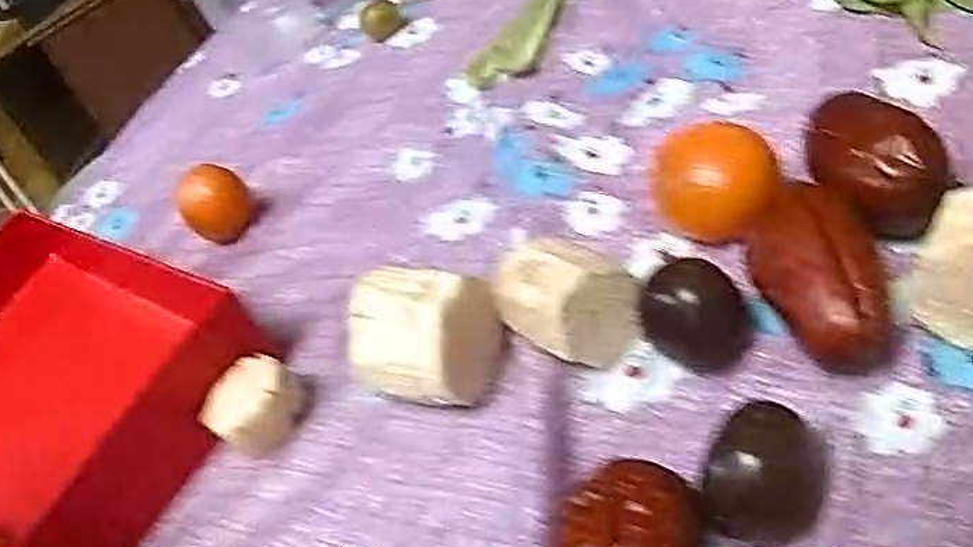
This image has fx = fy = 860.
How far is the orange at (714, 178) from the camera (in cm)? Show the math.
Actual span ~ 3.5 cm
Edge pixels: (670, 230), (755, 132)
Span in the image = sqrt((755 - 670)**2 + (230 - 132)**2) = 130 px
Distance = focal length * actual span / span in the image = 860 * 3.5 / 130 = 23.2 cm
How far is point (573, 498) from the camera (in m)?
0.17
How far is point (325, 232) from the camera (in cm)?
31.7
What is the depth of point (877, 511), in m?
0.17
